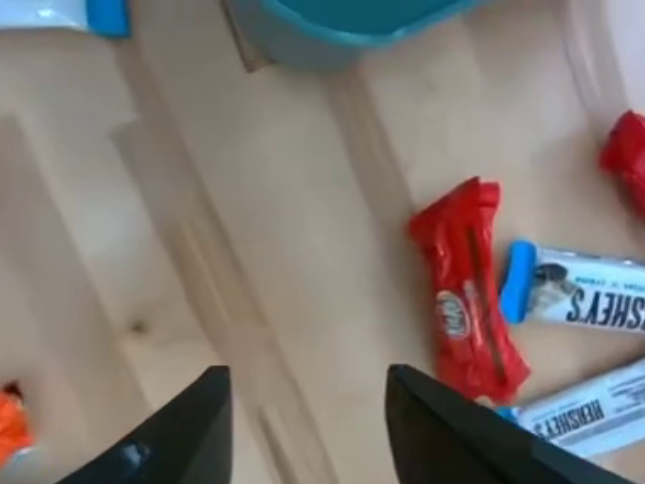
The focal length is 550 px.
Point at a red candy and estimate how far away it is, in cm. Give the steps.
Pixel: (483, 369)
Opposite edges: (451, 192), (484, 394)
Size in pixels = √((484 − 451)² + (394 − 192)²) = 205 px
Physical size ≈ 8.0 cm
Distance = focal length × physical size ÷ size in pixels = 550 × 8.0 ÷ 205 = 21.5 cm
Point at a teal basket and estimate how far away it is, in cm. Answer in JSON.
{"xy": [314, 34], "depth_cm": 13.3}
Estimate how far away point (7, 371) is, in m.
0.214
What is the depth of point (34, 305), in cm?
21.2
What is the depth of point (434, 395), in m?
0.090
